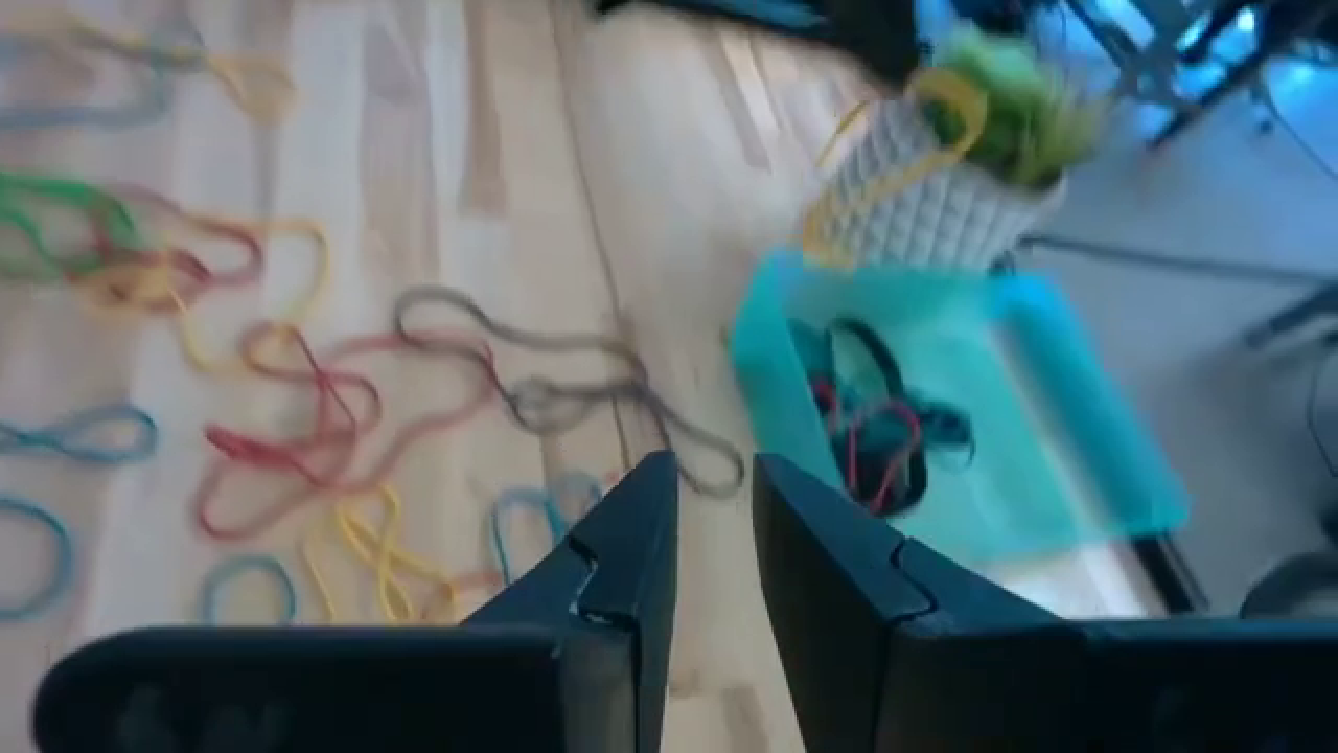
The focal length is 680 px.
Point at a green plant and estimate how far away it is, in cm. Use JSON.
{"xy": [1042, 122], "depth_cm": 40.3}
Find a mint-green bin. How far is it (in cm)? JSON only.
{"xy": [1067, 484], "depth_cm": 47.6}
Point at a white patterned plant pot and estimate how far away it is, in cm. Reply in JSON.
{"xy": [954, 218], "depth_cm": 42.7}
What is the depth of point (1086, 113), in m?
0.396
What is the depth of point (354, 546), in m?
0.293
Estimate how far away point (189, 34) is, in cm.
41.1
